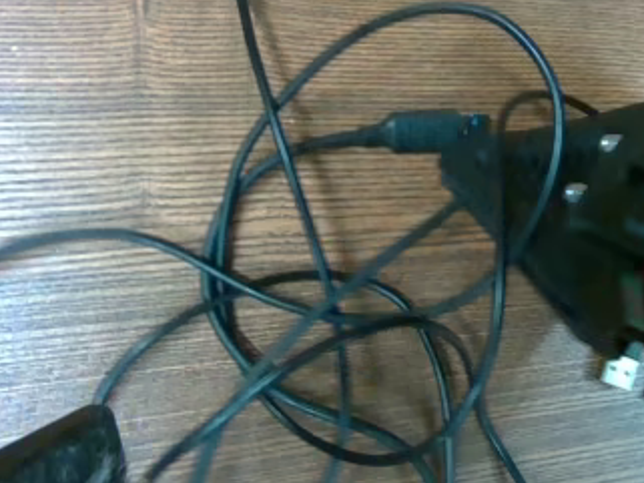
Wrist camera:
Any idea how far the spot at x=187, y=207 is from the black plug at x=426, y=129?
8.7 cm
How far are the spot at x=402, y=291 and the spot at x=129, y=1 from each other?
13.5 cm
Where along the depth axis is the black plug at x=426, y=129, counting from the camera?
23.3 cm
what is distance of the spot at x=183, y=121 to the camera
22.9 cm
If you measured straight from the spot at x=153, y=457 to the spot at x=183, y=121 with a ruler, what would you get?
11.0 cm
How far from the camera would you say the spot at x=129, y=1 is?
22.8 cm
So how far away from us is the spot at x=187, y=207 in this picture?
22.8 cm
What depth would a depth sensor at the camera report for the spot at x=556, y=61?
24.8 cm
